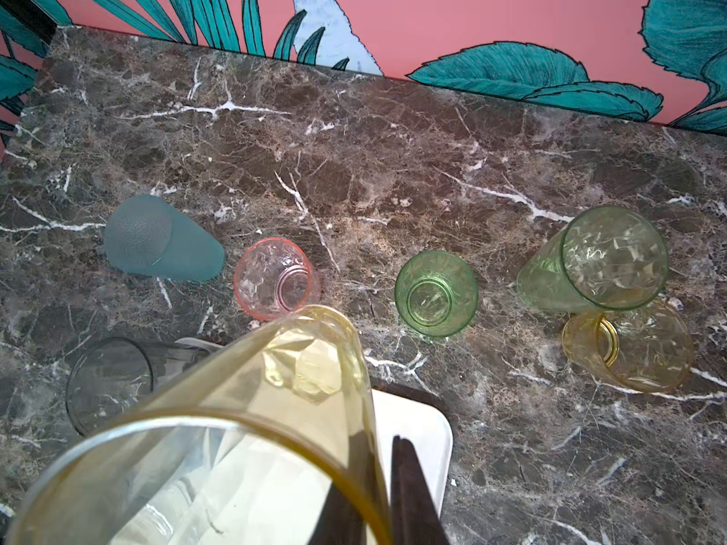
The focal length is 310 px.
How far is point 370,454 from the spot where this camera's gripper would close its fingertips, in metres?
0.008

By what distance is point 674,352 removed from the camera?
27.3 centimetres

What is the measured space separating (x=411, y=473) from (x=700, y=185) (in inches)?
21.02

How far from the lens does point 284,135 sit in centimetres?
46.4

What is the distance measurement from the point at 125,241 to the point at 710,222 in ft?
2.243

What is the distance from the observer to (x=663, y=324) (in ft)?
0.922

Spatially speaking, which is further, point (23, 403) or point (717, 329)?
point (23, 403)

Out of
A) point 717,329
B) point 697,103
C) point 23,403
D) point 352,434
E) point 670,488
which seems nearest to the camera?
point 352,434

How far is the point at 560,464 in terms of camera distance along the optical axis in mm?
337

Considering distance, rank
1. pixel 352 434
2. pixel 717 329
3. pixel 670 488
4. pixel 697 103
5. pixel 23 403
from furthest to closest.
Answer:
pixel 23 403
pixel 697 103
pixel 717 329
pixel 670 488
pixel 352 434

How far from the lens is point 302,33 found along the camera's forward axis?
45.1cm

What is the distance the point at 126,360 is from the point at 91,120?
1.452 feet

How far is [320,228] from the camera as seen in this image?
0.430 m

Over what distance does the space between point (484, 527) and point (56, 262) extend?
675mm

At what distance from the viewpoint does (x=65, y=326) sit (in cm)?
45.4

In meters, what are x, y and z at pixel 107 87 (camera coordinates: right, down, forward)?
(-0.414, -0.281, 0.523)

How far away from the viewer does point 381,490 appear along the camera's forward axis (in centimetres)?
6.8

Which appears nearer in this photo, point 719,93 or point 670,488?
point 670,488

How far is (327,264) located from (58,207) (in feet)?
1.424

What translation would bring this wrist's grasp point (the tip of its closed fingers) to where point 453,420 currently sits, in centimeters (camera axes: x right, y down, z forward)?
(10.7, 11.5, 26.8)

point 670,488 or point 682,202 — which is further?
point 682,202

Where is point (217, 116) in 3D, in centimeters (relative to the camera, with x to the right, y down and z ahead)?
(-22.2, -22.2, 48.5)

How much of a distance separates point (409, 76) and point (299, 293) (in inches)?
13.48

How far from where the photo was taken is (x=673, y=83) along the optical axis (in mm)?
360

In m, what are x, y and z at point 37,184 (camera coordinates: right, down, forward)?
(-0.512, -0.129, 0.506)

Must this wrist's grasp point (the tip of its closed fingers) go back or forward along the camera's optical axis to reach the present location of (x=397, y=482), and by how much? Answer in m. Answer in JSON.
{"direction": "back", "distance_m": 0.023}

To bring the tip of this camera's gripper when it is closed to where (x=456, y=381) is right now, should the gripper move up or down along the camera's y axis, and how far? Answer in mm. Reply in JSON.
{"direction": "down", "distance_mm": 73}
